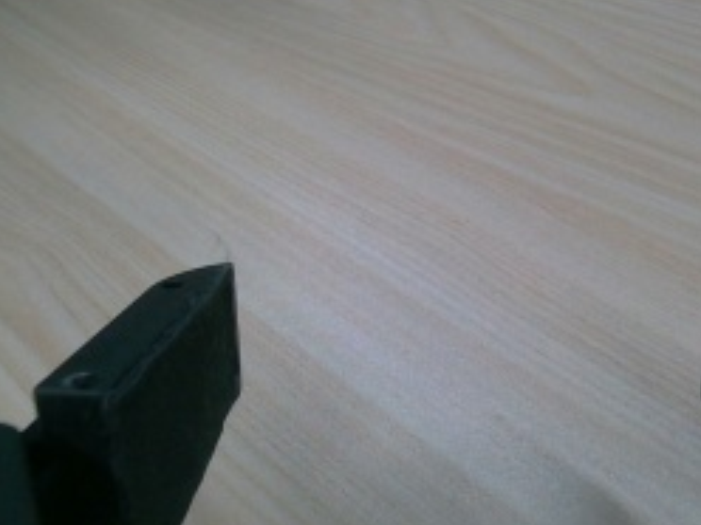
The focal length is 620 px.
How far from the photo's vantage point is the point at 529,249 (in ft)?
0.52

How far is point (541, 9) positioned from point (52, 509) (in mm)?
237

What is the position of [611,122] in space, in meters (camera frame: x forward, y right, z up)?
(0.189, 0.084, 0.045)

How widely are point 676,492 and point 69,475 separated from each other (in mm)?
108

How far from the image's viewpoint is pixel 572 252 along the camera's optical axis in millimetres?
157

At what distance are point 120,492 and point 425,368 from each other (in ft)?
0.28

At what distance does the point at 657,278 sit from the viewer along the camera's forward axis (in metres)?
0.15

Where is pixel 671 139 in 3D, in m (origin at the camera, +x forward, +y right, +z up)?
(0.181, 0.100, 0.038)

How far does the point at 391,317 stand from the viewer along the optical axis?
15.0 cm

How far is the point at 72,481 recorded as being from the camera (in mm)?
66

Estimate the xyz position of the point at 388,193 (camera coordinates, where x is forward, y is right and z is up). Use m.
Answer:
(0.178, 0.011, 0.020)

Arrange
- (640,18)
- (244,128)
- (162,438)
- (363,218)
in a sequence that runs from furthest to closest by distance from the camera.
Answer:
(640,18) > (244,128) > (363,218) > (162,438)

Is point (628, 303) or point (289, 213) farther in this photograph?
point (289, 213)

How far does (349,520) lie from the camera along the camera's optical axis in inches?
4.78

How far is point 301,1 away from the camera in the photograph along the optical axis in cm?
25.6

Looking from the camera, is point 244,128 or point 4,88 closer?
point 244,128

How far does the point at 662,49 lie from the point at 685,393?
14.2 centimetres

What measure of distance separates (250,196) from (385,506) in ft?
0.32

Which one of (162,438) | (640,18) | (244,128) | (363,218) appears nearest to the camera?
(162,438)

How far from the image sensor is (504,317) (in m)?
0.15

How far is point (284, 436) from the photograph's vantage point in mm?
134

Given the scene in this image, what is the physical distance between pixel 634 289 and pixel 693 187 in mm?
45

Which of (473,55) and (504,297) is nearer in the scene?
(504,297)
